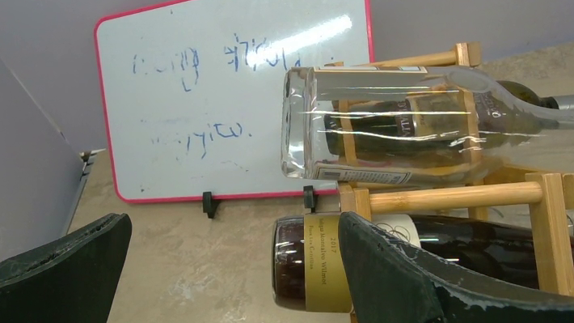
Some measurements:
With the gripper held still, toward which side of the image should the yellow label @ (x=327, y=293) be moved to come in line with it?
left
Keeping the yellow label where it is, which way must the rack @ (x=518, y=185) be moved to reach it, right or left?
left
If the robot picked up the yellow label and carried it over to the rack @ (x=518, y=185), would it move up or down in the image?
up
